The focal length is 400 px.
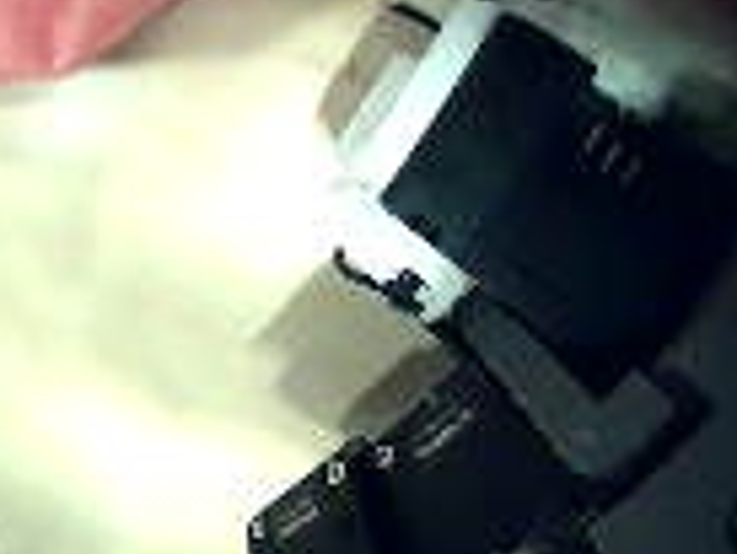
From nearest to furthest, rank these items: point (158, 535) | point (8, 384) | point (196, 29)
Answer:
point (196, 29)
point (8, 384)
point (158, 535)

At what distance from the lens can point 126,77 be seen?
59 millimetres

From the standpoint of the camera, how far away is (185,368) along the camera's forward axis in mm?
92

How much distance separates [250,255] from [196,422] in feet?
0.180

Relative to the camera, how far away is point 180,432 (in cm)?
10.3

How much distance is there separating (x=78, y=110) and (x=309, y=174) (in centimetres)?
4.7

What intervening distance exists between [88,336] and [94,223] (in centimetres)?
3.3

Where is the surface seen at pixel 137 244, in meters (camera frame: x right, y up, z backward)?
(-0.047, 0.006, -0.075)

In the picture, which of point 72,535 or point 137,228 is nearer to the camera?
point 137,228

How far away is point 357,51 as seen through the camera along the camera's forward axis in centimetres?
6.4

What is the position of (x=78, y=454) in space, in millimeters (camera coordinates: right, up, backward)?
(-93, -65, -108)

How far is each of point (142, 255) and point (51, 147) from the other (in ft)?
0.100

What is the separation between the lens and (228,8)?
57mm

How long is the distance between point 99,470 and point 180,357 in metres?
0.070

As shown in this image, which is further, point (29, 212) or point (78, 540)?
point (78, 540)

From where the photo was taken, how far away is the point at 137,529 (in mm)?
133

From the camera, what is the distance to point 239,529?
13.2 centimetres

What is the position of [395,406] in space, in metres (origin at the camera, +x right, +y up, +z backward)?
(0.008, -0.032, -0.103)

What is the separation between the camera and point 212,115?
65 millimetres

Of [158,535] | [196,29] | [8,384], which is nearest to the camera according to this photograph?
[196,29]

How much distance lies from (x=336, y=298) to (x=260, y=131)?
3.7 centimetres

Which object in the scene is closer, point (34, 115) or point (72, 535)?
point (34, 115)

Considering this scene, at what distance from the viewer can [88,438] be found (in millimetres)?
104
